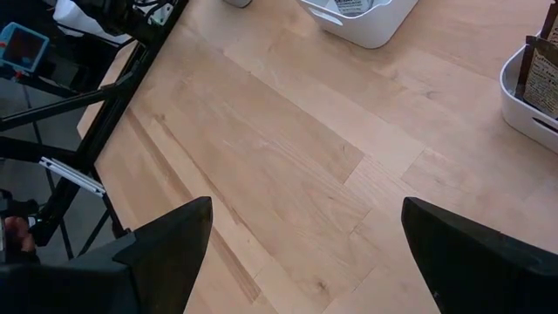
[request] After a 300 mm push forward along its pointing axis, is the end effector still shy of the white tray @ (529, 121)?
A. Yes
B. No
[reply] B.
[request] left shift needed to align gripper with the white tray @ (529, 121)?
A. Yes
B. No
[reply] B.
